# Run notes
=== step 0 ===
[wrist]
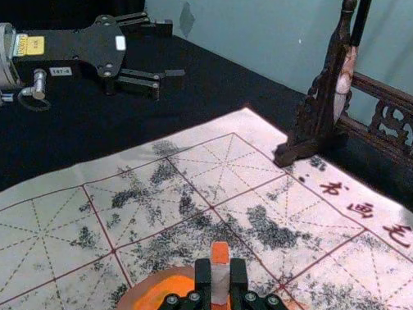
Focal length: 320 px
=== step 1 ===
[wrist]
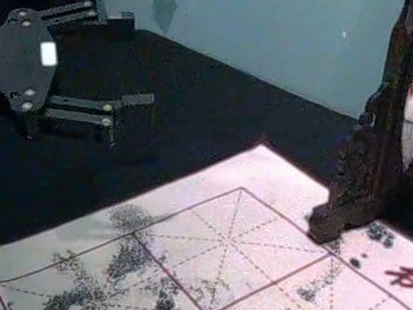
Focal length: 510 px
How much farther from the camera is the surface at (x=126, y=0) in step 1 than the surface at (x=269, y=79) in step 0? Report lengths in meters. 0.281
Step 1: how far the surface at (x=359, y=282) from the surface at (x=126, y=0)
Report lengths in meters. 0.654
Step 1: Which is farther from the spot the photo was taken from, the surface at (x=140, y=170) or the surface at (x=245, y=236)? surface at (x=140, y=170)
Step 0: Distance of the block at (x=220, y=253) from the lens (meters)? 0.152
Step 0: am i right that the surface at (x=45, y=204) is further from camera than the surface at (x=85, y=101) no
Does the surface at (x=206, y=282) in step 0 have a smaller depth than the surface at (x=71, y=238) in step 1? yes
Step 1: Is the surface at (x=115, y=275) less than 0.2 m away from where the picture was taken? no
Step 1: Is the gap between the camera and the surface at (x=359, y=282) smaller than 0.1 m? no
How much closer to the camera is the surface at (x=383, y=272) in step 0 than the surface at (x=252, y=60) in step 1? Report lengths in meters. 0.363
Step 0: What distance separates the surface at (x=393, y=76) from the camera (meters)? 0.387
